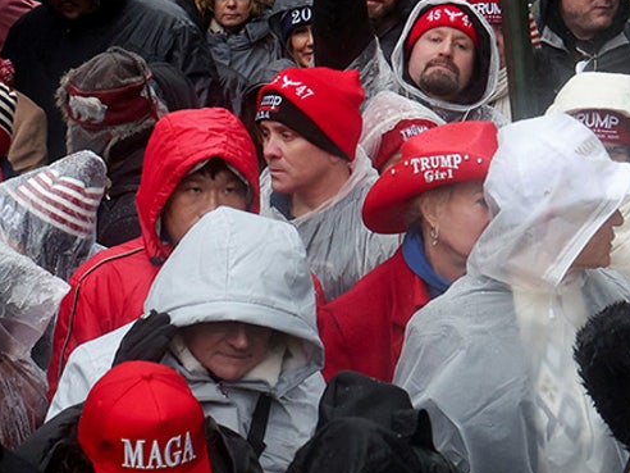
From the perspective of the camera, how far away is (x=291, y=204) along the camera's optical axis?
662 cm

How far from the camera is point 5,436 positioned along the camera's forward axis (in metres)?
5.43

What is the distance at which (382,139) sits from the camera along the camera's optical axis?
22.5 feet

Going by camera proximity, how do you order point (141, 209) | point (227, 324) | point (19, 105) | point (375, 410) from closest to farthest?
point (375, 410) < point (227, 324) < point (141, 209) < point (19, 105)

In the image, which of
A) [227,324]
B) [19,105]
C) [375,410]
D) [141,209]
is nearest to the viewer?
[375,410]

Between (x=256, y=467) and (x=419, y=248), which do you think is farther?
(x=419, y=248)

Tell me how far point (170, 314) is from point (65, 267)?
1745mm

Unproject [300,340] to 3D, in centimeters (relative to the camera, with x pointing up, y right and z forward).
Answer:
(-24, -3, 500)

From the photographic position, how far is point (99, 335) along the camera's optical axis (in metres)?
5.64

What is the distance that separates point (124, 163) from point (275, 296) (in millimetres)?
2428

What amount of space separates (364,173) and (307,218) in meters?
0.24

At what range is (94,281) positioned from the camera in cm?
575

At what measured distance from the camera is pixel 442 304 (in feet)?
16.5

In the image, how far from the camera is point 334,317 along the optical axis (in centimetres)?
560

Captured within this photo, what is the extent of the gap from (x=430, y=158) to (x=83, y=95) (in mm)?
2006

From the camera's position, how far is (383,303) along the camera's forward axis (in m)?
5.58

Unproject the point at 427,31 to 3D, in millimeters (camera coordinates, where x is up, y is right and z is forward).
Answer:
(684, 371, 7396)

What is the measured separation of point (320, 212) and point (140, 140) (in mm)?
1016

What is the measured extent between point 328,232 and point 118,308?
2.98 feet

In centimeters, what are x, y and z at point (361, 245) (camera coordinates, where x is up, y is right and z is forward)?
(-3, 13, 629)

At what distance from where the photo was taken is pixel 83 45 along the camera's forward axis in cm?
860

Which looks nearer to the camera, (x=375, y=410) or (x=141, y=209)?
(x=375, y=410)

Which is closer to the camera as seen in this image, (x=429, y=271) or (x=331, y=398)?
(x=331, y=398)
